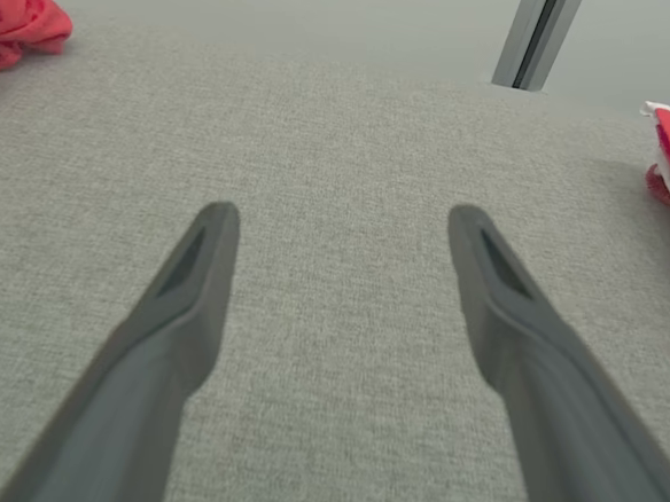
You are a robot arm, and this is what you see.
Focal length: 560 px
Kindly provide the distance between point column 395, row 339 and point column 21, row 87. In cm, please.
23.5 centimeters

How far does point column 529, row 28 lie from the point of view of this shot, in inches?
25.6 inches

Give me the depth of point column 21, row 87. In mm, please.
288 millimeters

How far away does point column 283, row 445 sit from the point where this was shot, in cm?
17.1 centimeters

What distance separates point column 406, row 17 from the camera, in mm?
649 millimeters

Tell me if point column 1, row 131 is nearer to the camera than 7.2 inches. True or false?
False

